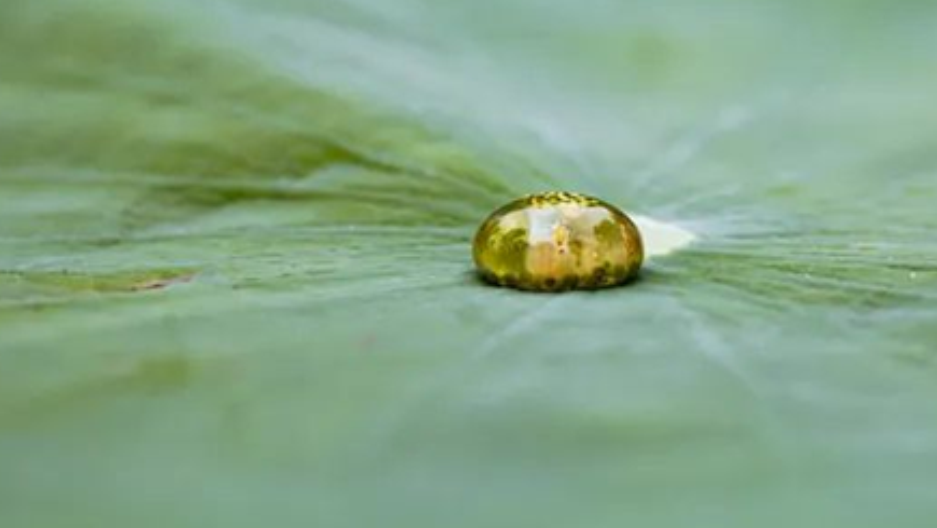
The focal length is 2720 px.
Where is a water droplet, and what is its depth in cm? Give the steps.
Position in the image: (558, 244)
Opposite edges: (470, 244), (642, 242)
Apparent size = √((642 - 470)² + (244 - 242)²) = 172 px
Real size ≈ 1.1 cm
Distance = focal length × real size / apparent size = 2720 × 1.1 / 172 = 17.4 cm
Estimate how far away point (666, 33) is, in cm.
21.3
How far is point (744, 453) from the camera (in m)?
0.159
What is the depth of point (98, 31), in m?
0.203
